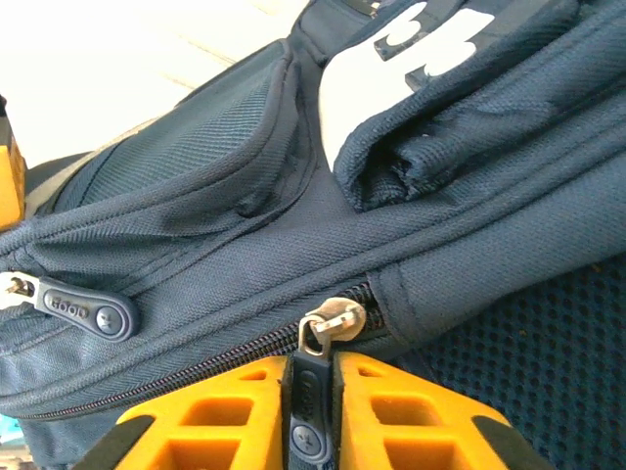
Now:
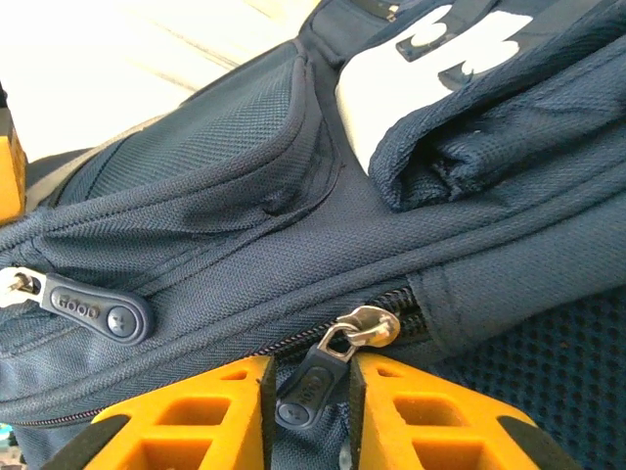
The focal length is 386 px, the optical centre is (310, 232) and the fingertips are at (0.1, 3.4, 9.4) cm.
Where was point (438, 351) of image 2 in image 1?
[399, 344]
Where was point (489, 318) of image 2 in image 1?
[441, 310]
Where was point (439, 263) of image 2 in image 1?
[396, 261]
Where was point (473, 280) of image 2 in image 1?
[426, 274]
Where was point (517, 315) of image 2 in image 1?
[467, 306]
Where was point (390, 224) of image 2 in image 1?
[350, 225]
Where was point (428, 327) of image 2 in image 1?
[385, 321]
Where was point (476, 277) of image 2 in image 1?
[428, 271]
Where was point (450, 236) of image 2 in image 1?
[404, 235]
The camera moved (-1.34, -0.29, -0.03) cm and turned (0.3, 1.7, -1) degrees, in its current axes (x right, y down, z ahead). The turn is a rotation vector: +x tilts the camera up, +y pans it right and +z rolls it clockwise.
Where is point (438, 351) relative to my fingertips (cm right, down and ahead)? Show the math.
In image 1: (399, 344)
Lens distortion: small
Corrected for the turn = (399, 344) rotated by (-0.3, -1.7, 1) degrees = (385, 347)
Disparity in x = 385 - 438 = -53 px
Pixels from centre = 385 - 310 = 75 px
Depth = (focal length · move right - pixels from centre · move ahead) / disparity = (386 · (-1.34) - 75 · (-0.03)) / (-53) = (-517.24 - (-2.25)) / (-53) = -514.99 / (-53) = 9.7 cm
Right of the camera = (x - centre x) · depth / focal length = (438 - 310) · 9.7 / 386 = 3.2 cm
Down from the camera = (y - centre y) · depth / focal length = (351 - 232) · 9.7 / 386 = 3.0 cm
From the fingertips = (right, down, depth) - fingertips = (3.2, 3.0, 9.7) - (0.1, 3.4, 9.4) = (3.1, -0.4, 0.3) cm
If I closed now, would that point be between the fingertips? maybe
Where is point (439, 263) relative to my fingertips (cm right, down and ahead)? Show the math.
In image 1: (396, 261)
Lens distortion: small
Corrected for the turn = (396, 261) rotated by (-0.3, -1.7, 1) degrees = (384, 264)
Disparity in x = 384 - 439 = -55 px
Pixels from centre = 384 - 310 = 74 px
Depth = (focal length · move right - pixels from centre · move ahead) / disparity = (386 · (-1.34) - 74 · (-0.03)) / (-55) = (-517.24 - (-2.22)) / (-55) = -515.02 / (-55) = 9.4 cm
Right of the camera = (x - centre x) · depth / focal length = (439 - 310) · 9.4 / 386 = 3.1 cm
Down from the camera = (y - centre y) · depth / focal length = (263 - 232) · 9.4 / 386 = 0.8 cm
From the fingertips = (right, down, depth) - fingertips = (3.1, 0.8, 9.4) - (0.1, 3.4, 9.4) = (3.0, -2.6, 0.0) cm
If I closed now, would that point be between the fingertips? no
